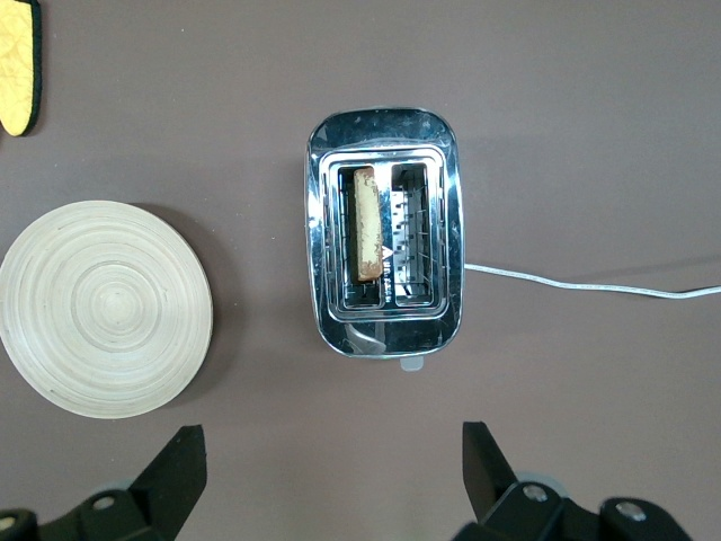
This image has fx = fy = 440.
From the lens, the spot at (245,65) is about 589 mm away.
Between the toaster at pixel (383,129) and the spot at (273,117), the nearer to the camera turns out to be the toaster at pixel (383,129).
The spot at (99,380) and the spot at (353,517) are 416 mm apart.
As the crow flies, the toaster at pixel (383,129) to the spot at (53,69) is 506 mm.
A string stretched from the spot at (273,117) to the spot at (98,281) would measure 331 mm.
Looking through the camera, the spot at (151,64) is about 593 mm away.
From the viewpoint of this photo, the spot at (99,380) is 608 mm away.
